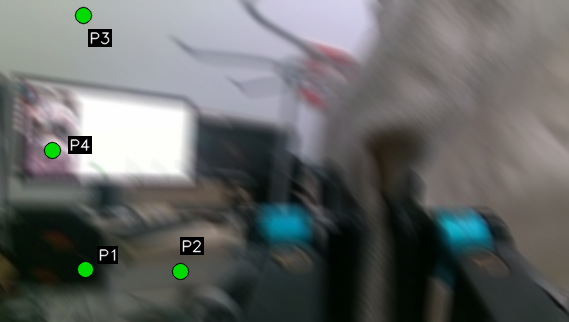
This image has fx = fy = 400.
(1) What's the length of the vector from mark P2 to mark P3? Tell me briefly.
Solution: About 1.92 m.
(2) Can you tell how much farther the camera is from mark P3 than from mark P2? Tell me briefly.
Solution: Roughly 0.91 m.
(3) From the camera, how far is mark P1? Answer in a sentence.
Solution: I'd estimate 2.53 m.
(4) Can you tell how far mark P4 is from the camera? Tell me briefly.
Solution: Roughly 1.54 m from the viewpoint.
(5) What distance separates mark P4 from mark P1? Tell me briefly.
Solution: ~1.28 m
